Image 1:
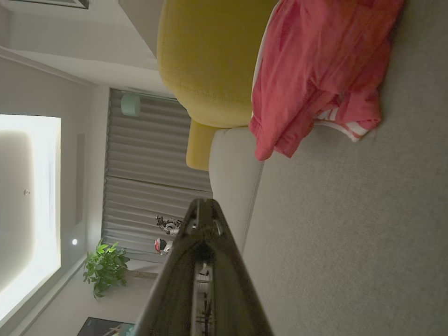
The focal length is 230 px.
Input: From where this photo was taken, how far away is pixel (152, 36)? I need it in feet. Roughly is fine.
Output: It's 4 ft away.
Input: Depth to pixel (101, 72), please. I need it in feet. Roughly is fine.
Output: About 8 ft.
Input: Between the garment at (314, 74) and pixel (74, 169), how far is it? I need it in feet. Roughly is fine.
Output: approx 13 ft
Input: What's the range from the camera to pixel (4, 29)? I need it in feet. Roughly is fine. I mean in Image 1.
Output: I'd say 5 ft.
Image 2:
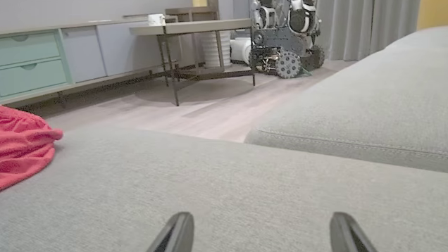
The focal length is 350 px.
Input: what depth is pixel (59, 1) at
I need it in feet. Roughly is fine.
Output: Looks like 8 ft.
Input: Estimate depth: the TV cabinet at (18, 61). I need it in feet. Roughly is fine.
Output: 7 ft or so.
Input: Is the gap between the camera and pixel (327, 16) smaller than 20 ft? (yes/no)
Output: yes
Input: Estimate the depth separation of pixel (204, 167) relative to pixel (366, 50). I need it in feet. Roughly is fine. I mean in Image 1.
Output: My estimate is 9 ft.
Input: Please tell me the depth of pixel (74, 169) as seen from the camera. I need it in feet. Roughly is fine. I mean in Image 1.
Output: Roughly 11 ft from the viewpoint.
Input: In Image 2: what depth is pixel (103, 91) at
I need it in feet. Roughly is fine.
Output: About 9 ft from the camera.
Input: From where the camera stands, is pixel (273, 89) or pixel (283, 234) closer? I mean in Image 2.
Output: Pixel (283, 234) is nearer the lens.
